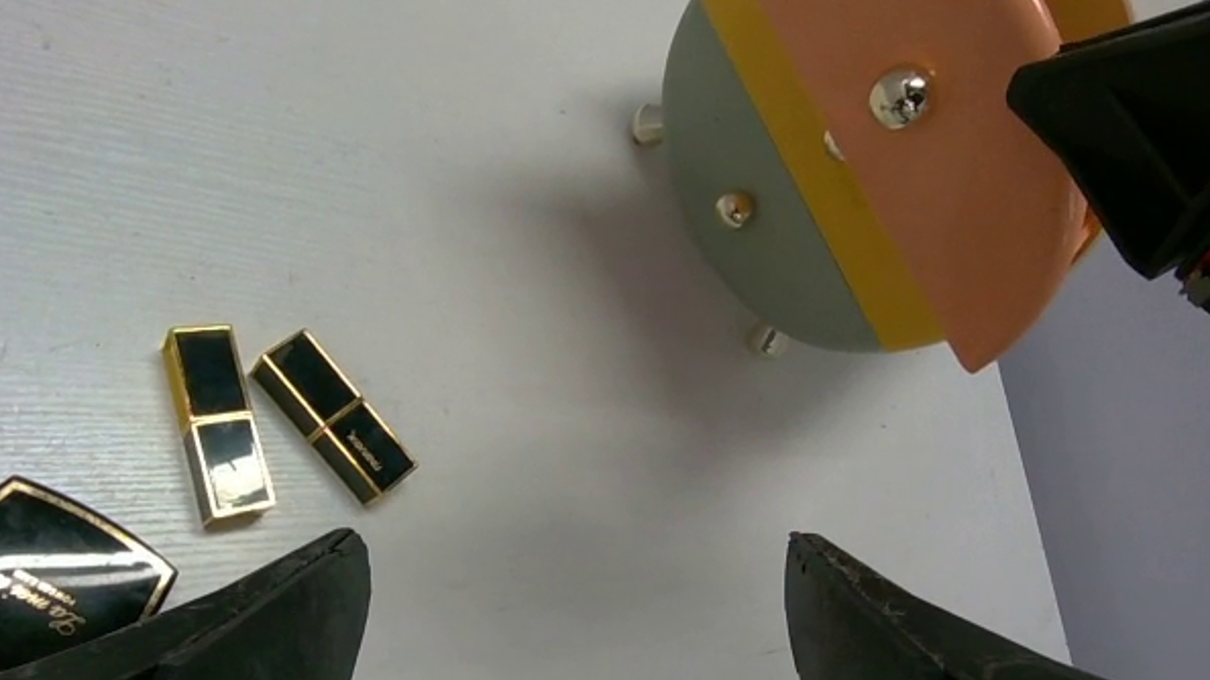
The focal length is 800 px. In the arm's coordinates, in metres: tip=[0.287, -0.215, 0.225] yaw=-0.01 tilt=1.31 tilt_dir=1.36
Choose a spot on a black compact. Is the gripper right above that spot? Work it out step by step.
Black compact: pixel (58, 575)
Going straight down, the gripper lands at: (263, 654)
Gap right in the picture ≈ -0.073 m
Gap up in the picture ≈ 0.018 m
Picture right, in the arm's axes = (cos(yaw), sin(yaw)) = (cos(-0.01), sin(-0.01)) = (1.000, -0.010)
Picture up, in the arm's axes = (-sin(yaw), cos(yaw)) = (0.010, 1.000)
Move = gap right × picture right + gap up × picture up = -0.073 × (1.000, -0.010) + 0.018 × (0.010, 1.000) = (-0.073, 0.019) m
Target = tip + move = (0.287, -0.215) + (-0.073, 0.019) = (0.214, -0.196) m
Length of the move = √((-0.073)² + 0.019²) = 0.075 m
Lined up (within 0.02 m)? 0.075 ≥ 0.02, so no
